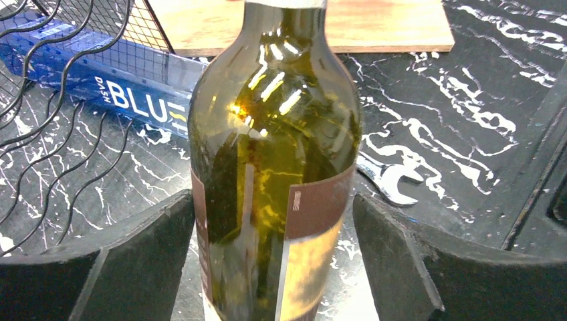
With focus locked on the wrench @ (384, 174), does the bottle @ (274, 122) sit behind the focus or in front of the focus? in front of the focus
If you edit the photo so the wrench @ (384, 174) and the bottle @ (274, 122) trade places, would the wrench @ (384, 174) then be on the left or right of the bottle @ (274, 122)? left
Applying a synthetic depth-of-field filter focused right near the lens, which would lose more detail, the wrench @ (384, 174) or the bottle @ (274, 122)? the wrench
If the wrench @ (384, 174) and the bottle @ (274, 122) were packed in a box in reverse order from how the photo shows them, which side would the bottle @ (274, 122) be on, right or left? right
